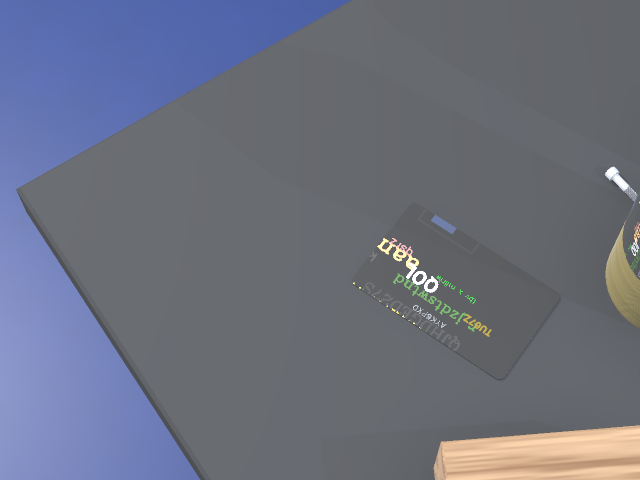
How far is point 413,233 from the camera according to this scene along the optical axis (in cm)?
63.3

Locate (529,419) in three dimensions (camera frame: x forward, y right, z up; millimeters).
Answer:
(593, 96, -82)

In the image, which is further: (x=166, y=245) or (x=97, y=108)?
(x=97, y=108)

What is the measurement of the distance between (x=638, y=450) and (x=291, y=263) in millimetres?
186

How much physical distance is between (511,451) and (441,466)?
31 millimetres

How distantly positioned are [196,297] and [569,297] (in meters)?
0.178

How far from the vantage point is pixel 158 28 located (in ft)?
4.985

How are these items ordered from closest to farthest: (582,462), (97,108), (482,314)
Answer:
(582,462)
(482,314)
(97,108)

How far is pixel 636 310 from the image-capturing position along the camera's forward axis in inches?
23.65

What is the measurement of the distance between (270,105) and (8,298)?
30.71 inches

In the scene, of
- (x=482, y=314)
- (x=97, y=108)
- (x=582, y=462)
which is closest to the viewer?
(x=582, y=462)

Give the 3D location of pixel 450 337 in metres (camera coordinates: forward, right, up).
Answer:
(0.610, 0.061, -0.046)

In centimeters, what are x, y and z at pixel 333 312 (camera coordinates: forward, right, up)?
(61.6, 0.6, -3.4)

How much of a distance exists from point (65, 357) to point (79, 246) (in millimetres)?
736

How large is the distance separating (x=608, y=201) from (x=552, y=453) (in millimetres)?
154

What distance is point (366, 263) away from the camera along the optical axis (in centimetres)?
62.6

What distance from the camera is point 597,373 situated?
23.72 inches

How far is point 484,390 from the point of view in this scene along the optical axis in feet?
1.966

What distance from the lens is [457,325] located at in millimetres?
612

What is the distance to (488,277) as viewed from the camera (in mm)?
623

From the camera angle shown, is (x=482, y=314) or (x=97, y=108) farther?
(x=97, y=108)

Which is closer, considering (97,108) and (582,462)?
(582,462)

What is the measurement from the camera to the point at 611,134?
65.8cm
